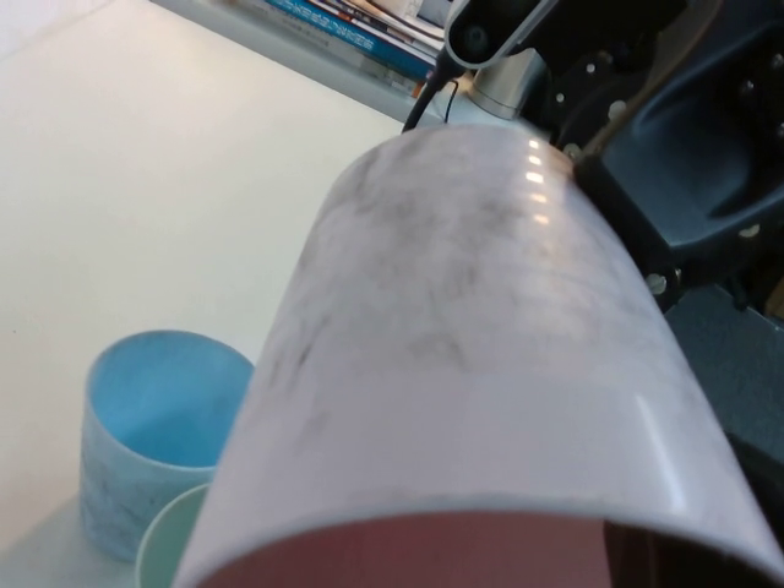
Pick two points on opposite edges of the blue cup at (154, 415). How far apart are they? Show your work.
Actual size ≈ 11.3 cm
Edges: (104, 551), (185, 332)
Size in the image = √((185 − 104)² + (551 − 332)²) = 233 px
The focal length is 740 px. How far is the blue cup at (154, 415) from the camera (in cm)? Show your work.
Distance = focal length × actual size ÷ size in the image = 740 × 11.3 ÷ 233 = 35.9 cm
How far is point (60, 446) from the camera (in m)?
0.401
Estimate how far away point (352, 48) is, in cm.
119.6
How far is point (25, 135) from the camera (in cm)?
63.1
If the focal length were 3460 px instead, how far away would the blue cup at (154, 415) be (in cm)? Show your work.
Distance = focal length × actual size ÷ size in the image = 3460 × 11.3 ÷ 233 = 167.8 cm
